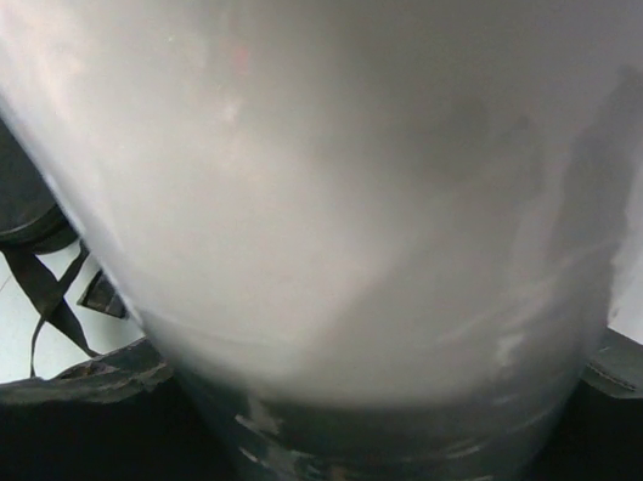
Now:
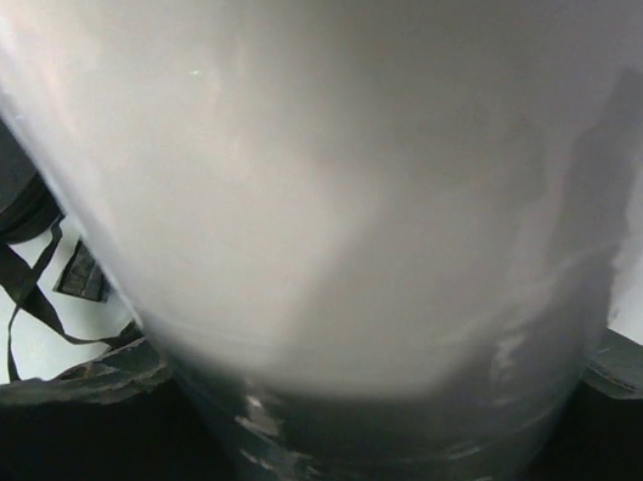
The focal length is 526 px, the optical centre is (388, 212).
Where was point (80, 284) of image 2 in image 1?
[105, 300]
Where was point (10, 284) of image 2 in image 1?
[35, 295]
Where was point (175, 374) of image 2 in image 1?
on the gripper
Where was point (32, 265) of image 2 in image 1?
[58, 277]
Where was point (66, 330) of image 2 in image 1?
[88, 345]
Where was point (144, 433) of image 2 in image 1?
on the gripper
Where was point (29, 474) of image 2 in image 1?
on the gripper
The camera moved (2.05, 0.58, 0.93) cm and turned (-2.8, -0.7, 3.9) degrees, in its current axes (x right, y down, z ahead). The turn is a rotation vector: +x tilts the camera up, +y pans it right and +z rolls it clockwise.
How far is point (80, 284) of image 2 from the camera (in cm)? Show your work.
Match in image 1: (105, 300)
Lens distortion: small
Corrected for the turn = (105, 300) rotated by (2.8, 0.7, -3.9) degrees = (121, 292)
Disparity in x = 121 - 80 = 41 px
Pixels from centre = 121 - 388 = -267 px
Depth = (focal length * move right - pixels from centre * move ahead) / disparity = (526 * 2.05 - (-267) * 0.93) / 41 = (1078.3 - (-248.31)) / 41 = 1326.61 / 41 = 32.4 cm
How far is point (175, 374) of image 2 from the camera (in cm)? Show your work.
Match in image 1: it moves with the camera, so can't triangulate
Depth by eye ≈ 7.8 cm
